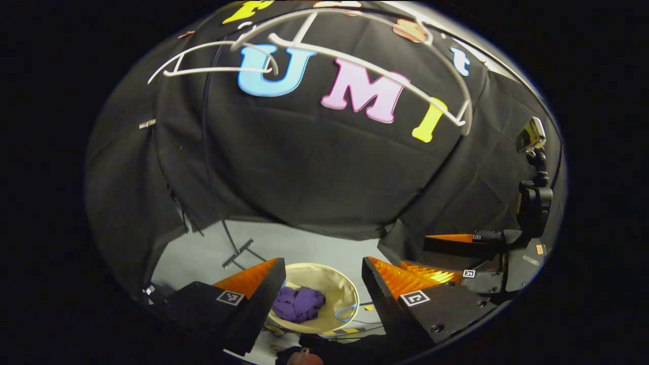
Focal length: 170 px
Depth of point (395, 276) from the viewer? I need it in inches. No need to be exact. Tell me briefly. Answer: The z-distance from the camera to point (395, 276) is 4 in.
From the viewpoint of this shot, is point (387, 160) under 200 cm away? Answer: Yes
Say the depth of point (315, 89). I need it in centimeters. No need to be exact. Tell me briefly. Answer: Looking through the camera, point (315, 89) is about 54 cm away.
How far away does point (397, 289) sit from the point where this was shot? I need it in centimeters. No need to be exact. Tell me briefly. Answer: Point (397, 289) has a depth from the camera of 8 cm.
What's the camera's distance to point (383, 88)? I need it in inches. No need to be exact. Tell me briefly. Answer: From the viewpoint of this photo, point (383, 88) is 21 in away.
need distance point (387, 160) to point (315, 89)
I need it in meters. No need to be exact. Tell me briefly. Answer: Going straight from point (387, 160) to point (315, 89) covers 0.52 m.
